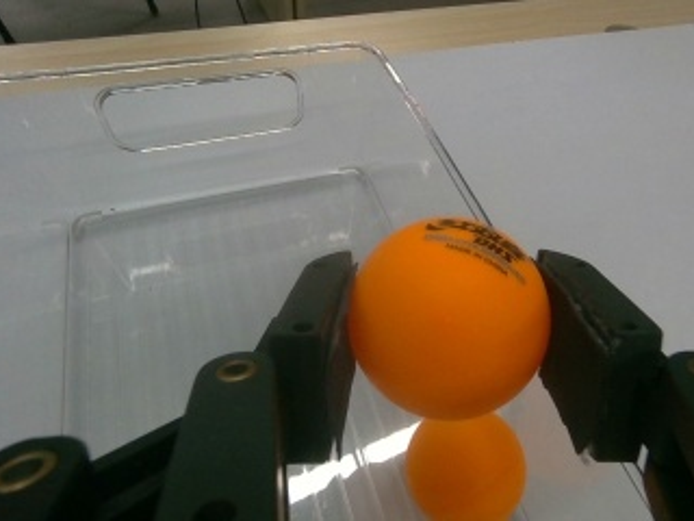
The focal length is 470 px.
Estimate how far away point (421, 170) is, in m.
0.28
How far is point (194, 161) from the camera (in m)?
0.27
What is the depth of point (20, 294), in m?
0.21
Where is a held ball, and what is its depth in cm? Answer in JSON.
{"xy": [467, 465], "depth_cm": 15.1}
